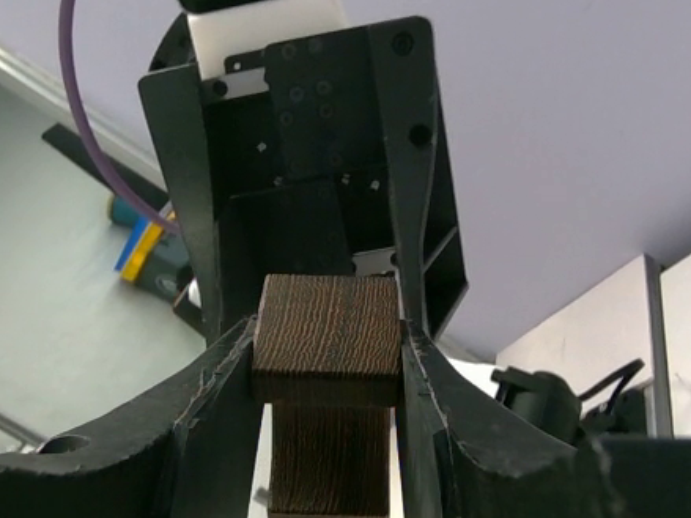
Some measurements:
Who's closer to the camera, the surface at (90, 362) or the surface at (650, 144)?
the surface at (650, 144)
The surface at (674, 260) is further than the surface at (425, 173) by how much?
53.7 centimeters
What's farther from the viewpoint: the surface at (41, 247) or the surface at (469, 419)?
the surface at (41, 247)
100 centimeters: is the surface at (60, 90) farther than that from the camera?
no
